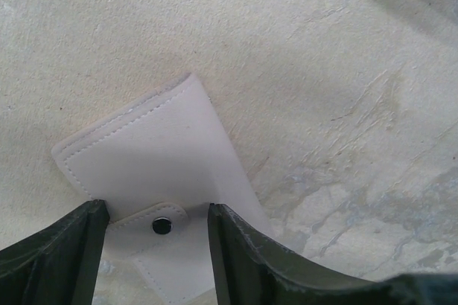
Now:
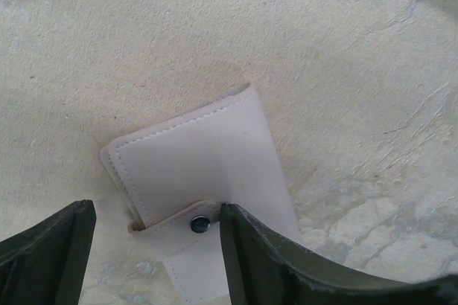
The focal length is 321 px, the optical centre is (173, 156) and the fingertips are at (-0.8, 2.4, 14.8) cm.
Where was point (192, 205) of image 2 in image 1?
[151, 207]
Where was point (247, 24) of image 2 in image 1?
[190, 13]
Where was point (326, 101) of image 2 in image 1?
[273, 89]
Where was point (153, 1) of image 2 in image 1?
out of view
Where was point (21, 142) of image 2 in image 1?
out of view
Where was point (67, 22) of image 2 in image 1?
[4, 9]
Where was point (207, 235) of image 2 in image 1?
[170, 236]
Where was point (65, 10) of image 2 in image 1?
out of view
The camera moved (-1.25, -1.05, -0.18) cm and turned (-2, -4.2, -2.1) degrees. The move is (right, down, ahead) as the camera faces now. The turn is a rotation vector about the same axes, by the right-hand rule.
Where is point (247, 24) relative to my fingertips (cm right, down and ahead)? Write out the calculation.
Same point in image 1: (190, 13)
Lens distortion: small
Corrected for the turn = (190, 13) rotated by (2, 4.2, 2.1) degrees = (220, -1)
Parallax in x = 220 - 247 = -27 px
Pixels from centre = 220 - 173 = 47 px
Depth = (focal length * move right - pixels from centre * move ahead) / parallax = (321 * (-1.25) - 47 * (-0.18)) / (-27) = (-401.25 - (-8.46)) / (-27) = -392.79 / (-27) = 14.5 cm
Right of the camera = (x - centre x) * depth / focal length = (247 - 173) * 14.5 / 321 = 3.3 cm
Down from the camera = (y - centre y) * depth / focal length = (24 - 156) * 14.5 / 321 = -6.0 cm
From the fingertips = (right, down, depth) - fingertips = (3.3, -6.0, 14.5) - (-0.8, 2.4, 14.8) = (4.1, -8.4, -0.3) cm
Between the fingers? no
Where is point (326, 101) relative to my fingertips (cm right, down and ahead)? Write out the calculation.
Same point in image 1: (273, 89)
Lens distortion: small
Corrected for the turn = (273, 89) rotated by (2, 4.2, 2.1) degrees = (303, 80)
Parallax in x = 303 - 326 = -23 px
Pixels from centre = 303 - 173 = 130 px
Depth = (focal length * move right - pixels from centre * move ahead) / parallax = (321 * (-1.25) - 130 * (-0.18)) / (-23) = (-401.25 - (-23.4)) / (-23) = -377.85 / (-23) = 16.4 cm
Right of the camera = (x - centre x) * depth / focal length = (326 - 173) * 16.4 / 321 = 7.8 cm
Down from the camera = (y - centre y) * depth / focal length = (101 - 156) * 16.4 / 321 = -2.8 cm
From the fingertips = (right, down, depth) - fingertips = (7.8, -2.8, 16.4) - (-0.8, 2.4, 14.8) = (8.6, -5.2, 1.6) cm
Between the fingers? no
